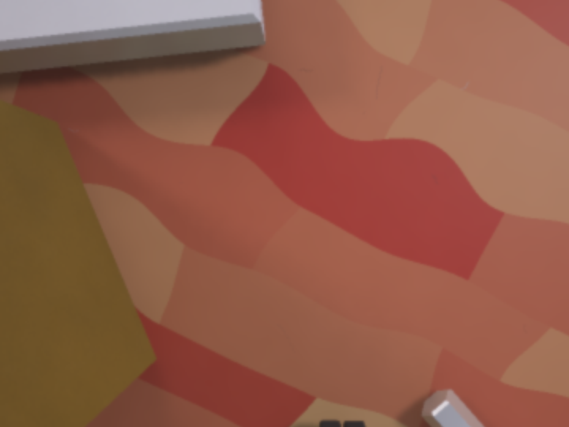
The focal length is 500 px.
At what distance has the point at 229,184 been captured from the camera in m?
0.127

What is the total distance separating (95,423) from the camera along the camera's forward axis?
12.8cm

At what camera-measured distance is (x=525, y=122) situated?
0.409 feet

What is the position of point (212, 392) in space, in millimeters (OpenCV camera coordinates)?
(-19, 46, 127)

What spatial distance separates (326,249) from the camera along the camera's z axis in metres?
0.126

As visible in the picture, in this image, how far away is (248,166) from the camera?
0.127m

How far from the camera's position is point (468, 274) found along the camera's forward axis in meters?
0.125

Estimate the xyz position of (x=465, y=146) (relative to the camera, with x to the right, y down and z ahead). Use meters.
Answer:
(0.045, -0.017, 0.125)

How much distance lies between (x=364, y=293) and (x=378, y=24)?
0.220ft

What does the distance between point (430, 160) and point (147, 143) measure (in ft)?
0.234

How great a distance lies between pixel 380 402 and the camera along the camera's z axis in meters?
0.125

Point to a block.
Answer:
(73,2)

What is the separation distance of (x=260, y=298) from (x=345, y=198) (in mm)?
33

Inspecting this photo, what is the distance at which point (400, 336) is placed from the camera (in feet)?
0.410
